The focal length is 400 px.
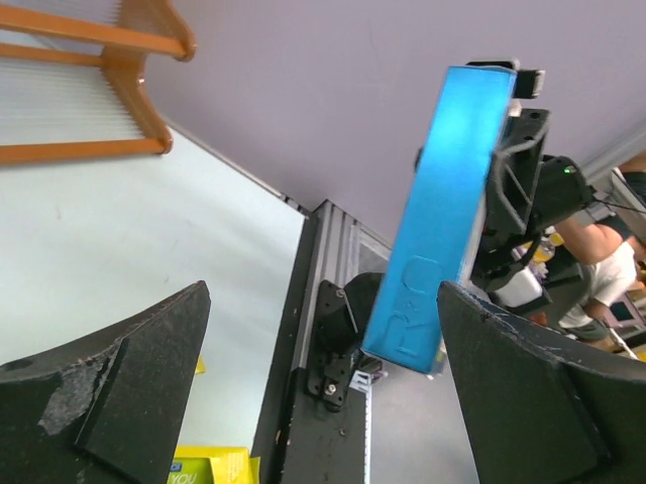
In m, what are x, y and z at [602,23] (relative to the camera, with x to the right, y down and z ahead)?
(0.399, -0.314, 0.562)

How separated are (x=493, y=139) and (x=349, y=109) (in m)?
0.494

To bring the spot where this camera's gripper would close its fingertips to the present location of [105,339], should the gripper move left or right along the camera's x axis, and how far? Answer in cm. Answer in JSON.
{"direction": "left", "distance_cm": 5.0}

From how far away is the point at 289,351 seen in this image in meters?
0.546

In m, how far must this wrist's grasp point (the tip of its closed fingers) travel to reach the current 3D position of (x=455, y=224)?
0.105

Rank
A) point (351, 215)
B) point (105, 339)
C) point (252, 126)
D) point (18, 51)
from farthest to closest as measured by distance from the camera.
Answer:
point (351, 215)
point (252, 126)
point (18, 51)
point (105, 339)

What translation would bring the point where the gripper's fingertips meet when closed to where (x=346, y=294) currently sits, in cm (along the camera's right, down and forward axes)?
(2.9, 5.2, 36.7)

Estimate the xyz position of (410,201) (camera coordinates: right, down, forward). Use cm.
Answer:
(4.9, -2.4, 23.0)

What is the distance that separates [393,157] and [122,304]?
0.525 meters

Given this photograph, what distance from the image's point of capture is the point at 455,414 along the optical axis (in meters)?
0.683

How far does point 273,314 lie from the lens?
0.561 m

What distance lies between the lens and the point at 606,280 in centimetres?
221.0

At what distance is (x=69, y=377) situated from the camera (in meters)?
0.069

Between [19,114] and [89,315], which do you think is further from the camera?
[19,114]

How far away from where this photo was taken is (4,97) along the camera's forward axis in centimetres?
47.3

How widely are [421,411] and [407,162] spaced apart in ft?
1.455

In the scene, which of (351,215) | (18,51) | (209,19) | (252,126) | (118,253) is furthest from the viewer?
(351,215)

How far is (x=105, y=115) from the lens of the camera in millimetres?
559

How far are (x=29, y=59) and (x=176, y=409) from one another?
617mm

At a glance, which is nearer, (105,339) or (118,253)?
(105,339)

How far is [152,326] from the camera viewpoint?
102mm

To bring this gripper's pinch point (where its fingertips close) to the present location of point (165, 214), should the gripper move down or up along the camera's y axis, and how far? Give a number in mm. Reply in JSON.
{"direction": "up", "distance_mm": 55}

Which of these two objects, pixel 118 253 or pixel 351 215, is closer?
pixel 118 253

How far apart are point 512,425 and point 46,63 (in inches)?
27.11

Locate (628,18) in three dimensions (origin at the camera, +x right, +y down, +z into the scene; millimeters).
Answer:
(431, -317, 555)

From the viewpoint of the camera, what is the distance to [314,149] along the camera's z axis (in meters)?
0.747

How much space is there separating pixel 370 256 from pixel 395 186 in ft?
0.494
